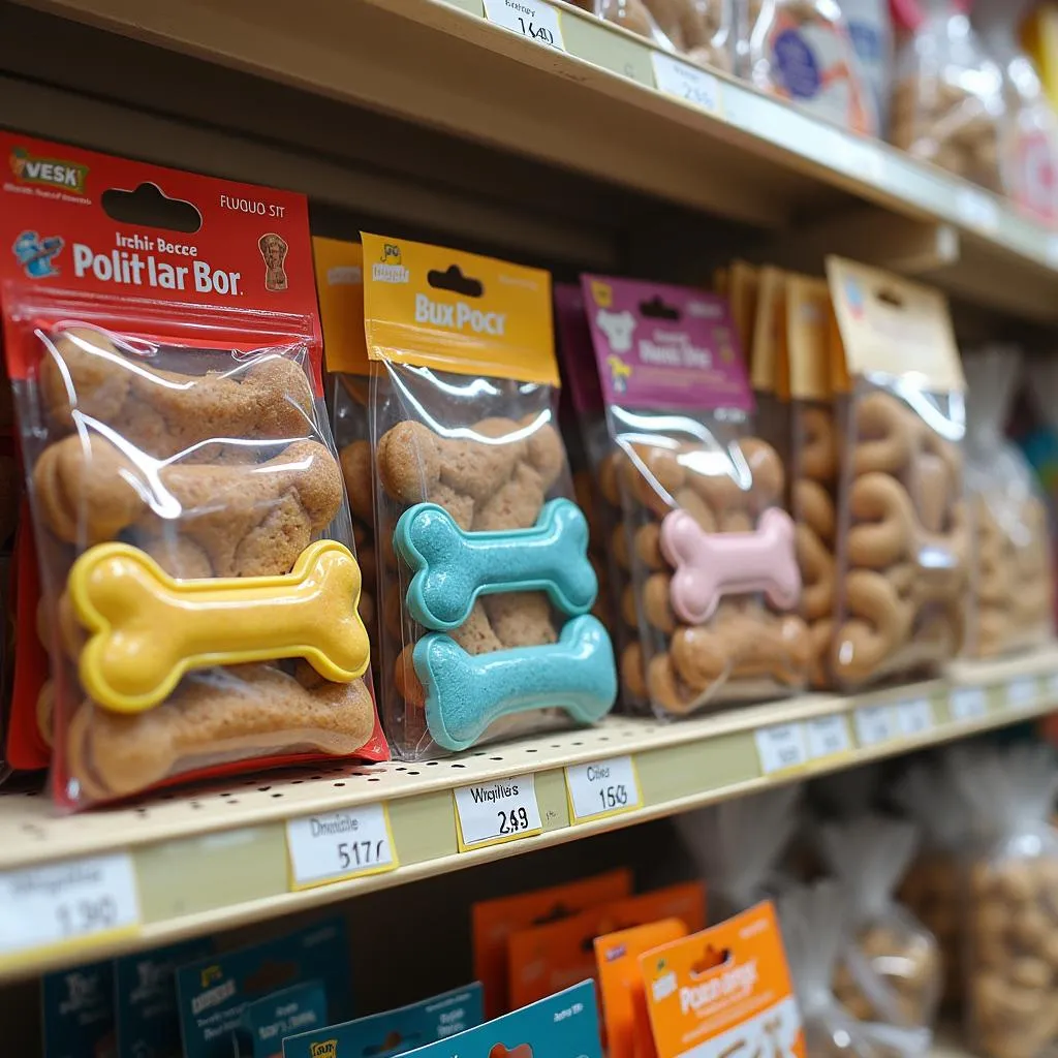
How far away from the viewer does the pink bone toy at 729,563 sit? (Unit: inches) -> 36.4 inches
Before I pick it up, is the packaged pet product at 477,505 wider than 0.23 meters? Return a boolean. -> false
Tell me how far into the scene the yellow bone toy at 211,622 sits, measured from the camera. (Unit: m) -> 0.708 meters
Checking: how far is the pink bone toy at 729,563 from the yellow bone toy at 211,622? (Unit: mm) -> 334 millimeters
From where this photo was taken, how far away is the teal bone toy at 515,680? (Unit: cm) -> 81.5 centimeters
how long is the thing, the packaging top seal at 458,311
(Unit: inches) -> 4.2 inches
